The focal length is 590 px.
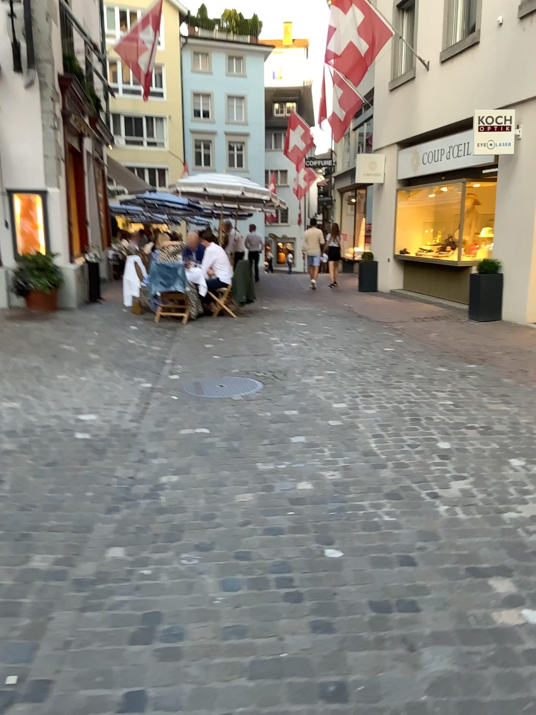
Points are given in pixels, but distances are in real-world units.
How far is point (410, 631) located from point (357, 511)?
0.87 metres

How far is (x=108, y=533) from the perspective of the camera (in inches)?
105

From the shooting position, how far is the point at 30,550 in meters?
2.52

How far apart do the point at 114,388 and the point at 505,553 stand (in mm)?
3429

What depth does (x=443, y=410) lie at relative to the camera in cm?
444

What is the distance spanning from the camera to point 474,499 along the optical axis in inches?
117

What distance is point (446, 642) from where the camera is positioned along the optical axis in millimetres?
1948

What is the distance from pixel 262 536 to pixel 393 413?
199 centimetres

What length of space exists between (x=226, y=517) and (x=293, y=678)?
3.57 ft

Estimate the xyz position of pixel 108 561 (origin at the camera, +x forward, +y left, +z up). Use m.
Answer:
(2.45, 0.66, -0.88)

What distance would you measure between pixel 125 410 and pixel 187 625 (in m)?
2.56

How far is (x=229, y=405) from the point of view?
15.0 ft

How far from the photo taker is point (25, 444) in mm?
3689

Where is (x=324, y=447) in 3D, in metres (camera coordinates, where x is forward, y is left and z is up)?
(3.70, -0.36, -0.61)

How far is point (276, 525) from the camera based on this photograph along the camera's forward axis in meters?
2.73

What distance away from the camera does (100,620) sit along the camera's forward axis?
82.0 inches

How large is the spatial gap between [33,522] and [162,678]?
48.6 inches

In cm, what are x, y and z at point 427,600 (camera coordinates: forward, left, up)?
(216, -59, -92)
